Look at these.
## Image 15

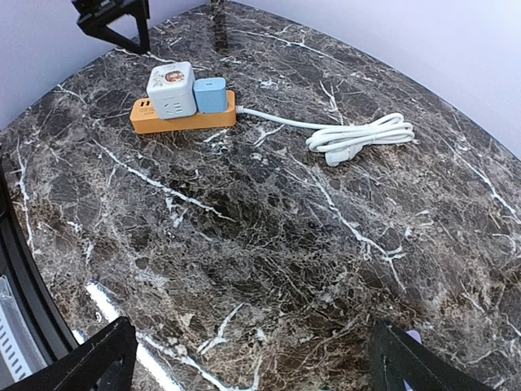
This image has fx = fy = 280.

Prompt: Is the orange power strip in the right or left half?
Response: Left

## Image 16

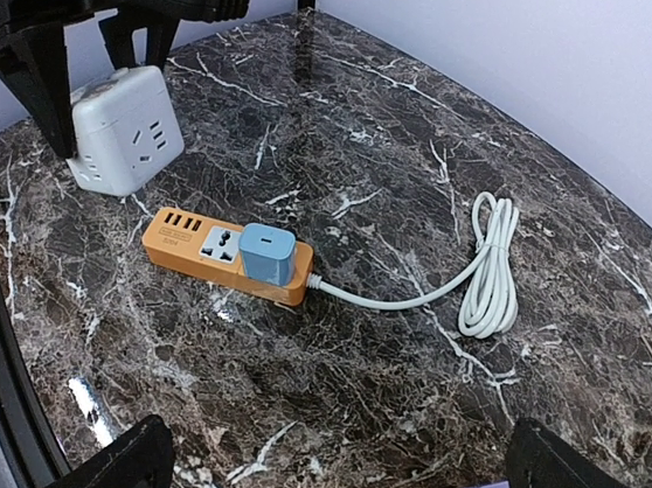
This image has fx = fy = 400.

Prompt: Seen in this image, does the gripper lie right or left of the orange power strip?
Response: Right

